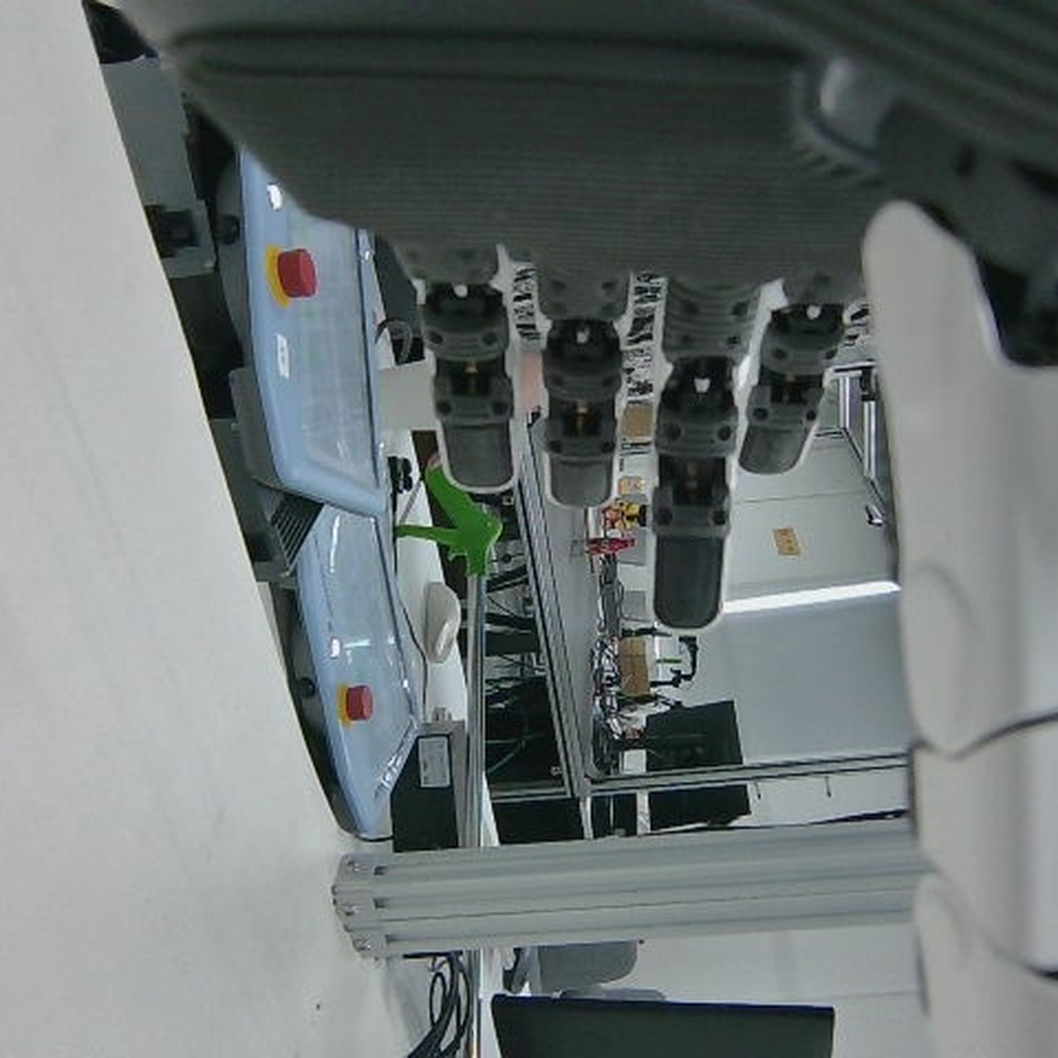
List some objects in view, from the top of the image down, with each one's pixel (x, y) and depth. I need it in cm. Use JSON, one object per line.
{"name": "red emergency stop button", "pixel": [296, 274], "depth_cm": 60.8}
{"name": "white computer mouse", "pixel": [441, 609], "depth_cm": 126.8}
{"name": "red emergency stop button", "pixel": [355, 702], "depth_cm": 82.9}

